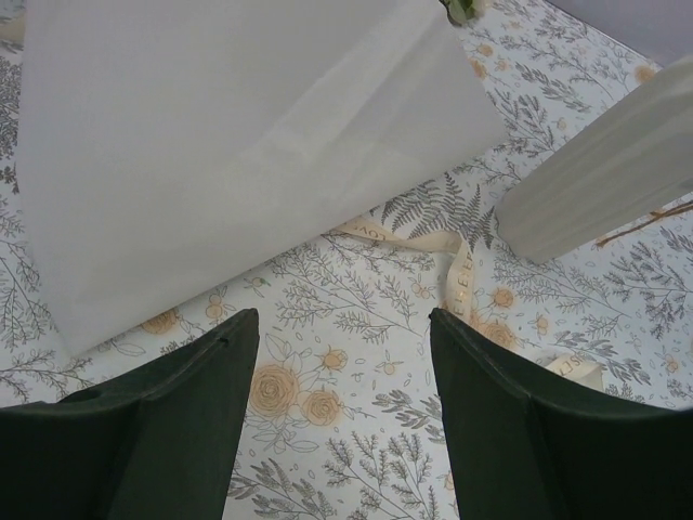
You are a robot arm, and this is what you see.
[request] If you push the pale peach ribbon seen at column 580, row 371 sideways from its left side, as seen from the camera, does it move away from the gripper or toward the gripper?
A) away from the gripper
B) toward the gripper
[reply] A
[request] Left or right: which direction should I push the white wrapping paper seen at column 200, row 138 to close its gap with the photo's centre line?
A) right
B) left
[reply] A
